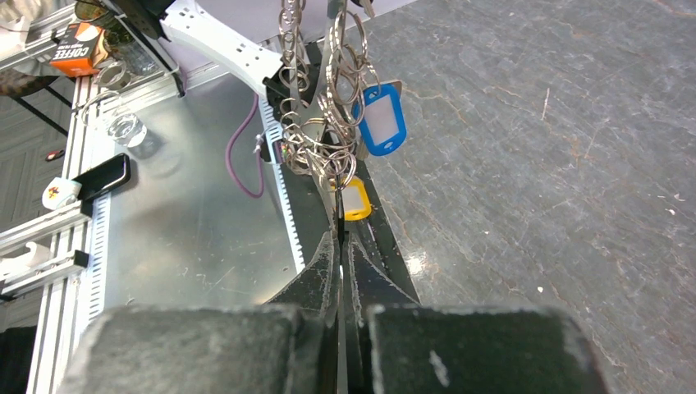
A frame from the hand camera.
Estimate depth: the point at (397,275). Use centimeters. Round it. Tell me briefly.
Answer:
Roughly 52 cm from the viewpoint.
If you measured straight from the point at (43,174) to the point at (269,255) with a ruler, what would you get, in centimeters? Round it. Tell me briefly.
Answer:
roughly 222 cm
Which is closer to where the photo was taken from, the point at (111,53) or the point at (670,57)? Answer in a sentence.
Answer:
The point at (670,57) is in front.
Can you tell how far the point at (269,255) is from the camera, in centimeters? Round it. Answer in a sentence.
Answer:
It's roughly 56 cm from the lens.
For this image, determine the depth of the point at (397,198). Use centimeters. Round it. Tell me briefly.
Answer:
56 cm from the camera.
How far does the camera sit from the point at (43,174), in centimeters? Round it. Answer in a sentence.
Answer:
It's about 204 cm away.
